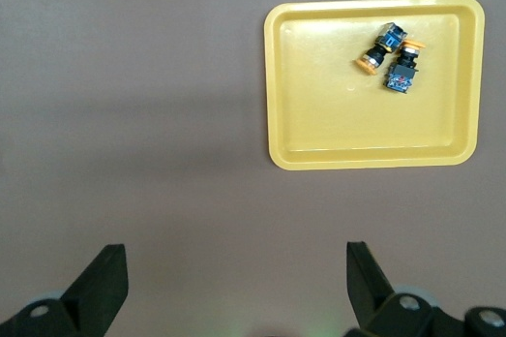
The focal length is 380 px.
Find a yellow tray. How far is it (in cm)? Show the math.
Position in the image: (335, 118)
Edges: (267, 87), (480, 79)
Apparent size = √((480 - 267)² + (87 - 79)²) = 213 px
Physical size ≈ 33.4 cm
Depth = focal length × physical size / apparent size = 380 × 33.4 / 213 = 59.6 cm
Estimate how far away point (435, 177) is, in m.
0.636
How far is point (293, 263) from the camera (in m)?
0.674
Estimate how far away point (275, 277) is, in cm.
68.0
